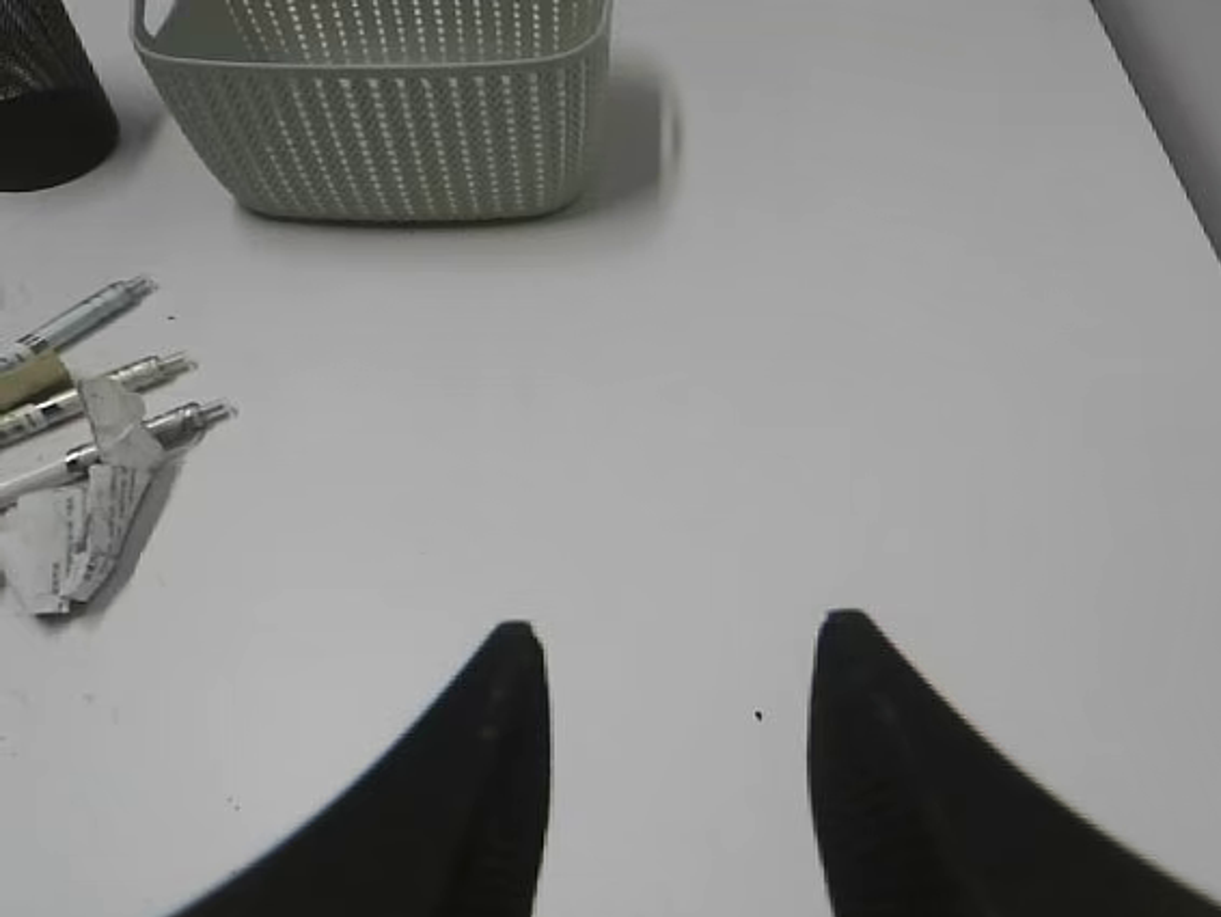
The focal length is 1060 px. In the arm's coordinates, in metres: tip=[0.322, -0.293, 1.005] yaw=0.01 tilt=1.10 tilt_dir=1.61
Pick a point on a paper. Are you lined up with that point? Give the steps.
Paper: pixel (65, 534)
Where the gripper would land if lowered straight down: below the image
Error right in the image ≈ -0.231 m
Error up in the image ≈ 0.176 m
Image right, in the arm's axes = (cos(yaw), sin(yaw)) = (cos(0.01), sin(0.01)) = (1.000, 0.010)
Image up, in the arm's axes = (-sin(yaw), cos(yaw)) = (-0.010, 1.000)
Move = error right × image right + error up × image up = -0.231 × (1.000, 0.010) + 0.176 × (-0.010, 1.000) = (-0.233, 0.174) m
New position = tip + move = (0.322, -0.293) + (-0.233, 0.174) = (0.089, -0.119) m
Length of the move = √((-0.233)² + 0.174²) = 0.291 m
Lined up (within 0.02 m)? 0.291 ≥ 0.02, so no
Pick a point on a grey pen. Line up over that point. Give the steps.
Grey pen: pixel (39, 415)
Where the gripper would land if lowered straight down: below the image
Error right in the image ≈ -0.266 m
Error up in the image ≈ 0.239 m
Image right, in the arm's axes = (cos(yaw), sin(yaw)) = (cos(0.01), sin(0.01)) = (1.000, 0.010)
Image up, in the arm's axes = (-sin(yaw), cos(yaw)) = (-0.010, 1.000)
Move = error right × image right + error up × image up = -0.266 × (1.000, 0.010) + 0.239 × (-0.010, 1.000) = (-0.268, 0.236) m
New position = tip + move = (0.322, -0.293) + (-0.268, 0.236) = (0.054, -0.057) m
Length of the move = √((-0.268)² + 0.236²) = 0.357 m
Lined up already (within 0.02 m)? 0.357 ≥ 0.02, so no
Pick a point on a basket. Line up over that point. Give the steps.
Basket: pixel (328, 108)
Where the gripper would land if lowered straight down: below the image
Error right in the image ≈ -0.152 m
Error up in the image ≈ 0.353 m
Image right, in the arm's axes = (cos(yaw), sin(yaw)) = (cos(0.01), sin(0.01)) = (1.000, 0.010)
Image up, in the arm's axes = (-sin(yaw), cos(yaw)) = (-0.010, 1.000)
Move = error right × image right + error up × image up = -0.152 × (1.000, 0.010) + 0.353 × (-0.010, 1.000) = (-0.156, 0.351) m
New position = tip + move = (0.322, -0.293) + (-0.156, 0.351) = (0.166, 0.058) m
Length of the move = √((-0.156)² + 0.351²) = 0.384 m
Lined up already (within 0.02 m)? 0.384 ≥ 0.02, so no
